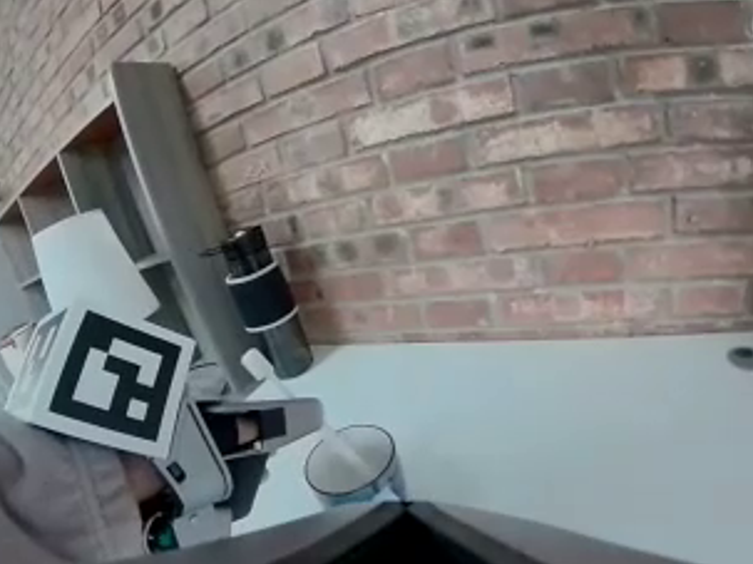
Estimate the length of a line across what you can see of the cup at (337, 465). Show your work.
Real size ≈ 7.5 cm
Edges: (303, 467), (395, 462)
Size in pixels = √((395 − 303)² + (467 − 462)²) = 92 px
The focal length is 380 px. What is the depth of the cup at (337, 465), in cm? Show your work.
Distance from the camera = focal length × real size ÷ size in pixels = 380 × 7.5 ÷ 92 = 31.0 cm
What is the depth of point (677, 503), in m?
0.279
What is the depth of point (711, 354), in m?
0.417
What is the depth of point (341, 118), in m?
0.492
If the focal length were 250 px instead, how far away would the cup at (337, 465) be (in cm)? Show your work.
Distance from the camera = focal length × real size ÷ size in pixels = 250 × 7.5 ÷ 92 = 20.4 cm
